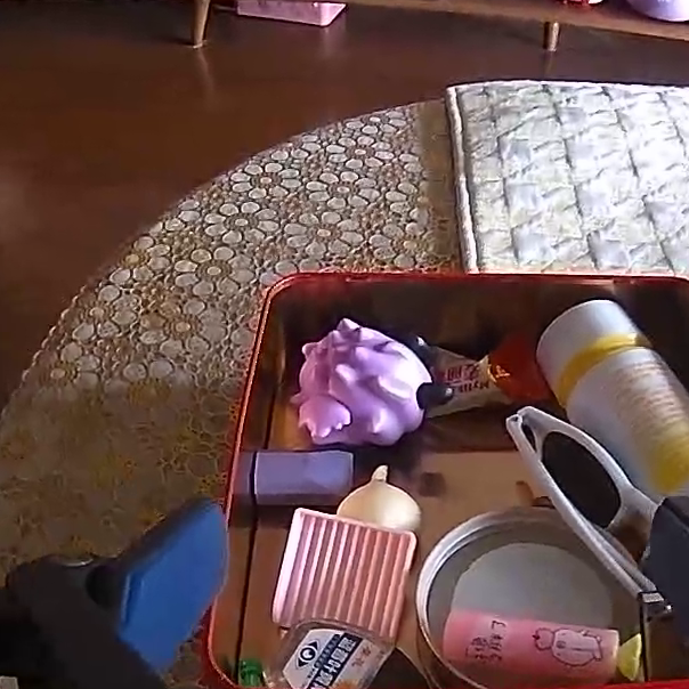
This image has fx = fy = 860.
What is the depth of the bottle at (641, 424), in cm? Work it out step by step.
Real span ≈ 3.7 cm
Edges: (607, 452), (685, 391)
Apparent span = √((685 − 607)² + (452 − 391)²) = 99 px
Depth = focal length × real span ÷ apparent span = 860 × 3.7 ÷ 99 = 32.1 cm
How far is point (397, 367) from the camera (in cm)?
31.9
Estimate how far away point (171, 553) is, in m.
0.12
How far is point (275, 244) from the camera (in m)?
0.46
